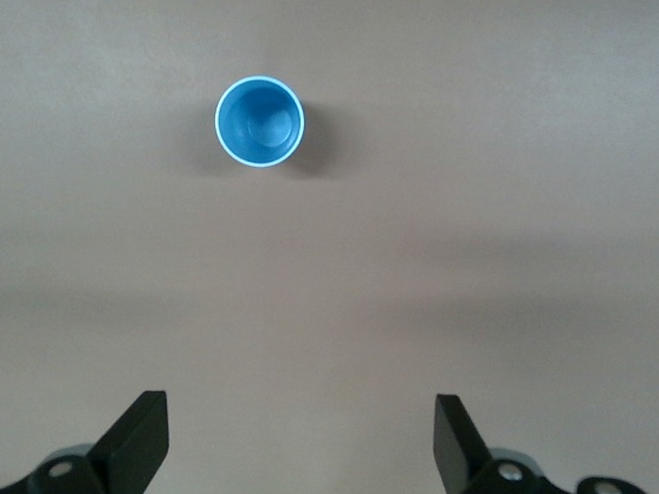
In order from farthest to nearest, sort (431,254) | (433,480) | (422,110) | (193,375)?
1. (433,480)
2. (193,375)
3. (431,254)
4. (422,110)

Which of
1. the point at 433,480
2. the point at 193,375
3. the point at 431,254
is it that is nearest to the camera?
the point at 431,254

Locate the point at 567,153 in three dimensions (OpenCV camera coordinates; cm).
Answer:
(27.3, -10.8, 51.7)

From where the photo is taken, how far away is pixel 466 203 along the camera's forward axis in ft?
1.74

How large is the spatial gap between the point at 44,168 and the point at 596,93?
2.067 feet

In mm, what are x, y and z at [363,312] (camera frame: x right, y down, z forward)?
(42, 80, 562)

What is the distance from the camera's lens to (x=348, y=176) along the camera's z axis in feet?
1.72

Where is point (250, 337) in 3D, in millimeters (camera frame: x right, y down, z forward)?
(-98, 112, 570)

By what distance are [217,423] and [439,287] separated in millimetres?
335

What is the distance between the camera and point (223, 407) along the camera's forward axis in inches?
23.34

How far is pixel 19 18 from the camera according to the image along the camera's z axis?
481mm

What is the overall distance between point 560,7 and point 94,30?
19.75 inches

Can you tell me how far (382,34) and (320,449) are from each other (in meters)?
0.52

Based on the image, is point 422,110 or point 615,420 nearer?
point 422,110

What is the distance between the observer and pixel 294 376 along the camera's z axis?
0.58 metres

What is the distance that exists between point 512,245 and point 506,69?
0.20 m

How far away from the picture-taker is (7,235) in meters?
0.54

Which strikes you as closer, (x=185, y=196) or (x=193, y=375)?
(x=185, y=196)

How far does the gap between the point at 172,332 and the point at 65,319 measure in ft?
0.43

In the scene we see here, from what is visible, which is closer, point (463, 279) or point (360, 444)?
point (463, 279)

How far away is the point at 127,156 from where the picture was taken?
51.7 cm

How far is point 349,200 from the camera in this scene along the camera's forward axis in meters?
0.53

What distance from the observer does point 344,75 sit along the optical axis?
49.7 centimetres
